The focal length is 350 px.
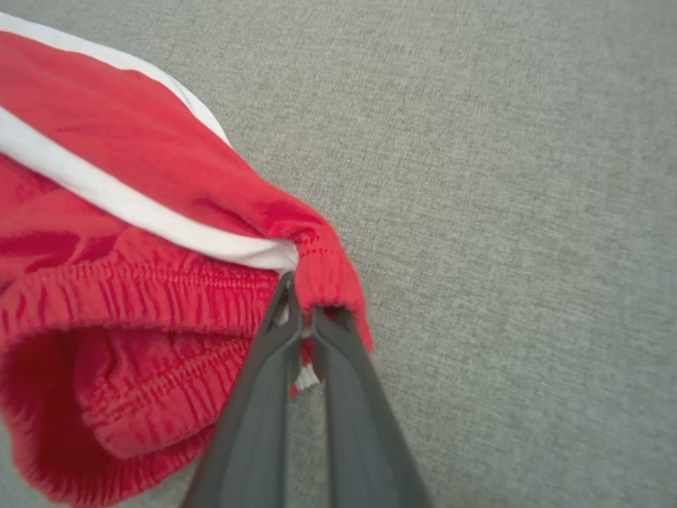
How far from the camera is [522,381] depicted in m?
0.11

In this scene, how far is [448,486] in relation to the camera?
9.9cm

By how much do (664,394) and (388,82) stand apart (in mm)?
137

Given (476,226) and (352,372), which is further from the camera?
(476,226)

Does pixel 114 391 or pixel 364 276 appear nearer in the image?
pixel 114 391

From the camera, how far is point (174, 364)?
0.09m

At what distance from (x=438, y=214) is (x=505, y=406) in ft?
0.20

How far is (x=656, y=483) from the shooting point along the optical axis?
3.86 inches

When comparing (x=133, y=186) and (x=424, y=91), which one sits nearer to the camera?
(x=133, y=186)

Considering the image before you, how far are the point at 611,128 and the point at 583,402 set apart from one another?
98mm

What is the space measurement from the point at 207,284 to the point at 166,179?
3.4cm

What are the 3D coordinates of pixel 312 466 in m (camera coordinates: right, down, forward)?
(-0.007, 0.062, 0.101)

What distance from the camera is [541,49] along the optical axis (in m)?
0.15

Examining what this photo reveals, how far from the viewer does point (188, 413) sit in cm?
8.4

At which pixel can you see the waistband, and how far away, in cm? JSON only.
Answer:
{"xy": [330, 281], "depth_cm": 8.4}

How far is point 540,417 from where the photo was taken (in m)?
0.10

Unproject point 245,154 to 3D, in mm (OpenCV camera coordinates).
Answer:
(-37, -40, 135)

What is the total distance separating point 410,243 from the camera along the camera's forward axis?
0.12m
